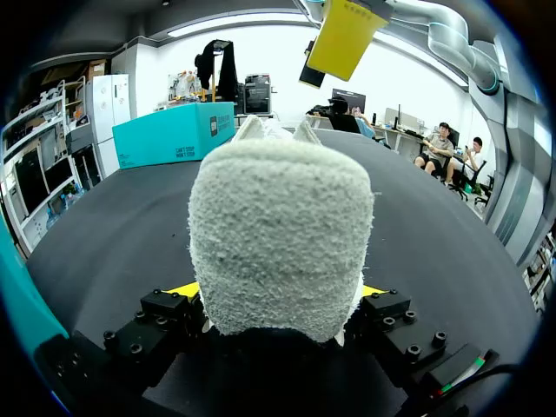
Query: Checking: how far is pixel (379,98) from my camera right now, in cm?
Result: 245.4 cm
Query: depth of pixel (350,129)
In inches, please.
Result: 66.1 in
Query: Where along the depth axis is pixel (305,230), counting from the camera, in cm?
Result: 4.7 cm
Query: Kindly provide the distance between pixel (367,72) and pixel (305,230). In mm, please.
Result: 3637 mm
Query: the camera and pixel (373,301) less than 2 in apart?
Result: No
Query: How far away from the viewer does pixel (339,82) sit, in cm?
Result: 236.8 cm
